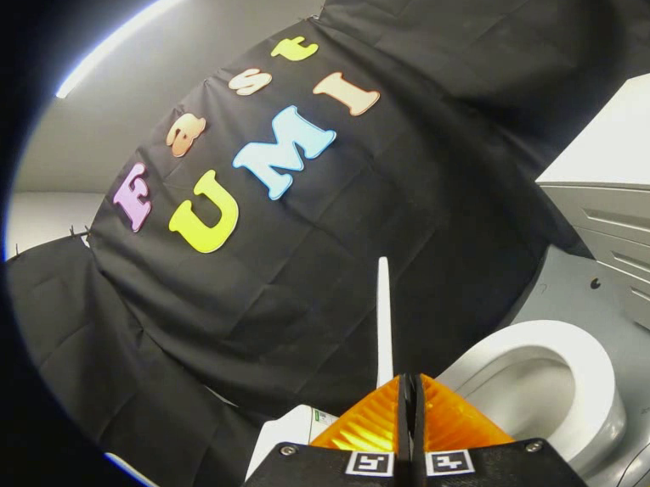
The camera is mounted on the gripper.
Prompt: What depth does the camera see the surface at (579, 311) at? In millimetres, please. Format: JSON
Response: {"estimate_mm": 611}

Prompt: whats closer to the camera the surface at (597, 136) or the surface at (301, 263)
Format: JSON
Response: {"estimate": "surface at (597, 136)"}

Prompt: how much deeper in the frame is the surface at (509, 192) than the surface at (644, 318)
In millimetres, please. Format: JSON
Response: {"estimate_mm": 675}

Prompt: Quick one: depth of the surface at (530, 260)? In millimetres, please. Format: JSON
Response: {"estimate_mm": 968}

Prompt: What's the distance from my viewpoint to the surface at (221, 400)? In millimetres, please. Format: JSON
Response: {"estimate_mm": 938}

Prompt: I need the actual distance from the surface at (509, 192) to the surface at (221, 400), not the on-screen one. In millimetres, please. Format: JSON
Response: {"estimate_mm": 1578}

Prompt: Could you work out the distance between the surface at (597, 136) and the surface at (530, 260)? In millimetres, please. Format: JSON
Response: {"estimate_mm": 874}

